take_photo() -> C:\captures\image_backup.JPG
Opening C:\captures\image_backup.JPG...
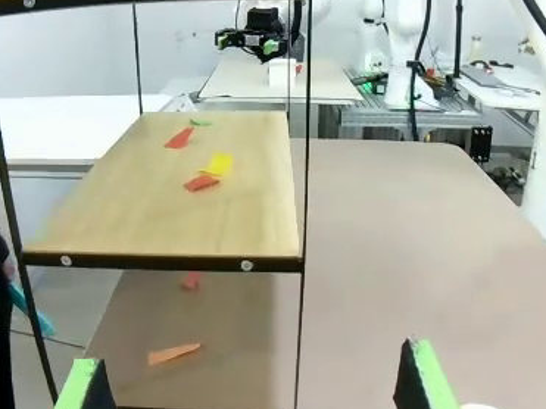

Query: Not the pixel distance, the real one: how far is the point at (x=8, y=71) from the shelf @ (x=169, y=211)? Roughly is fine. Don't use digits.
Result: One hundred ninety-seven centimetres
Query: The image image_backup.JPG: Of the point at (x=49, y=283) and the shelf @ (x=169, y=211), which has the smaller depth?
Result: The shelf @ (x=169, y=211)
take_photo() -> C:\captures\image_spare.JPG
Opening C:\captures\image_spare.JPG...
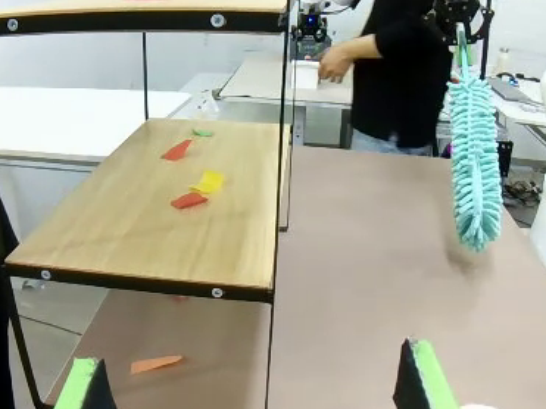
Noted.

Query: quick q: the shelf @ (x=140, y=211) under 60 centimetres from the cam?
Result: Yes
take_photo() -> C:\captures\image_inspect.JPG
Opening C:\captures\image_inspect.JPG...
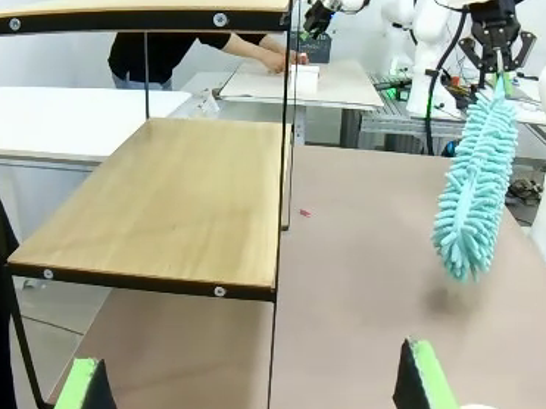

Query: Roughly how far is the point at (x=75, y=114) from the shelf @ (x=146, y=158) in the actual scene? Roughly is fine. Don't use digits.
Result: Eighty-eight centimetres
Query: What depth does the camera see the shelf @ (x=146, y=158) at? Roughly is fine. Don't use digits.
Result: Fifty-seven centimetres
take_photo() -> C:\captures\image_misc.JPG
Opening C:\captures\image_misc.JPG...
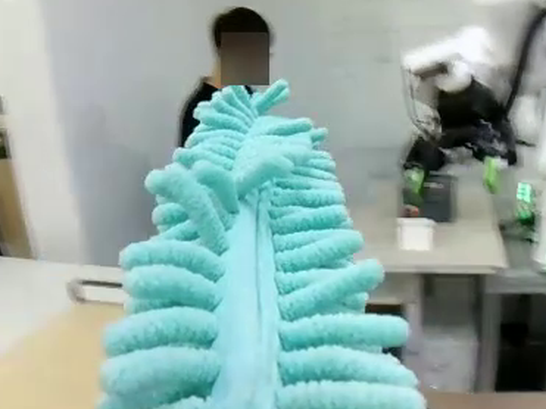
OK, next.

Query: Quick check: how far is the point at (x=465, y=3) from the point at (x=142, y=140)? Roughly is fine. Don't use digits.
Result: Two hundred nine centimetres
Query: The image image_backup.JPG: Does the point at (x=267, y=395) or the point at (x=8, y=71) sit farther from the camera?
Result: The point at (x=8, y=71)
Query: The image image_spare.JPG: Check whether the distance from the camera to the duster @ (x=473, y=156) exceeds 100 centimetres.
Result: No
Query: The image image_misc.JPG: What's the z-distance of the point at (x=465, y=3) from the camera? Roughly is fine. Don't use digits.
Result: Two hundred ninety-two centimetres
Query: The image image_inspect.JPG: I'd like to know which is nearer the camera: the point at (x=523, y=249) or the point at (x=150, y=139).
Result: The point at (x=150, y=139)
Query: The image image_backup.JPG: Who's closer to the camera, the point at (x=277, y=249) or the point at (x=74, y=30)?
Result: The point at (x=277, y=249)
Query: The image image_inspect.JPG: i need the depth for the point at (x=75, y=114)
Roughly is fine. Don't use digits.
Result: One hundred thirty-three centimetres
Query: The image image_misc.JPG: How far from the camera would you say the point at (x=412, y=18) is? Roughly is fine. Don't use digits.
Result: Three hundred three centimetres
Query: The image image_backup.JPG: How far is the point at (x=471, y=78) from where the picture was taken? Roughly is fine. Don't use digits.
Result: Two hundred forty-four centimetres
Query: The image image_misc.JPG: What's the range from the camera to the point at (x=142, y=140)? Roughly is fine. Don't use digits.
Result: Two hundred twenty-one centimetres
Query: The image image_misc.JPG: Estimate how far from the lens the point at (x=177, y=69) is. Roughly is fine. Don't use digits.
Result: Two hundred fifty-four centimetres
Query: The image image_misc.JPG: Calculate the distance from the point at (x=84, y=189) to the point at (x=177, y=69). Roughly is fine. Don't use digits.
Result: Ninety-six centimetres
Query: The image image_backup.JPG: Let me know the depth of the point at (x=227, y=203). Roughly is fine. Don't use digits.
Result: Forty-three centimetres
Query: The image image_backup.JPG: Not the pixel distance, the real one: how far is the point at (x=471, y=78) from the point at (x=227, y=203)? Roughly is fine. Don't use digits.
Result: Two hundred thirty-three centimetres
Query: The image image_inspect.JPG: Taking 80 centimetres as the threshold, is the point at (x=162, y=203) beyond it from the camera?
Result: No
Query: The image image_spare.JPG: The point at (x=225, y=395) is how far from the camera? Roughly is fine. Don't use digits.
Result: Forty-seven centimetres
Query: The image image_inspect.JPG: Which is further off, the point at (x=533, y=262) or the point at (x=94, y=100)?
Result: The point at (x=94, y=100)
